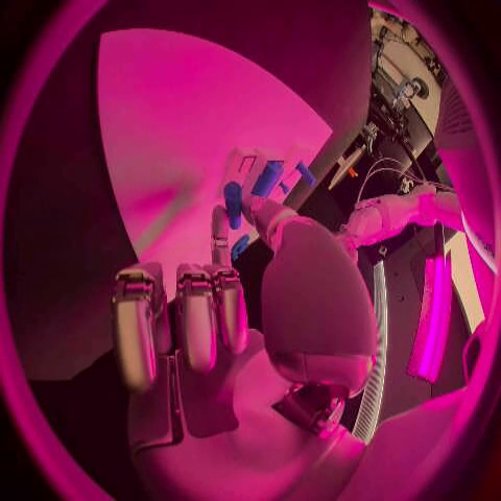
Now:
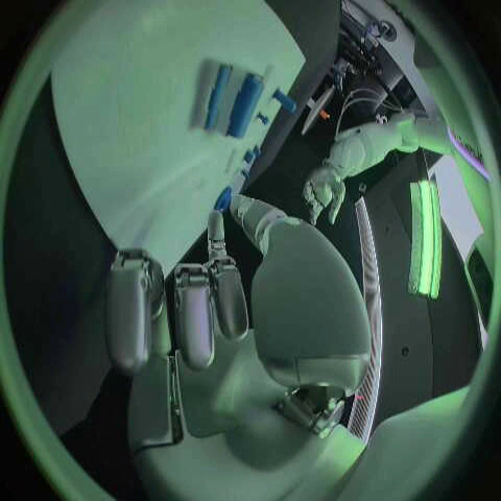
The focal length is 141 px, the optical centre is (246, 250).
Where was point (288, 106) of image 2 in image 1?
[308, 180]
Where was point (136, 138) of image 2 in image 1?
[172, 207]
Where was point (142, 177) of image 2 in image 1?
[173, 231]
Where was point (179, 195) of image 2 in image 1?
[200, 243]
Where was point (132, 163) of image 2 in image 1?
[167, 222]
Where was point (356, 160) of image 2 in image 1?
[373, 230]
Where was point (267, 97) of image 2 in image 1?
[290, 169]
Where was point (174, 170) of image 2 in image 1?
[199, 227]
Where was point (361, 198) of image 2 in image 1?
[381, 262]
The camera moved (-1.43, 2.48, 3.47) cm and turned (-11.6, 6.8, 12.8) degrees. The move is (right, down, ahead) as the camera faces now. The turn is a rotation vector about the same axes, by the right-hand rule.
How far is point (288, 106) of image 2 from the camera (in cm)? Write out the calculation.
In image 1: (308, 180)
Lens distortion: too large to triangulate
Depth by eye ~ 18.2 cm
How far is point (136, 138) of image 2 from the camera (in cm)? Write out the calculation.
In image 1: (172, 207)
Lens distortion: too large to triangulate
Depth by eye ~ 6.7 cm
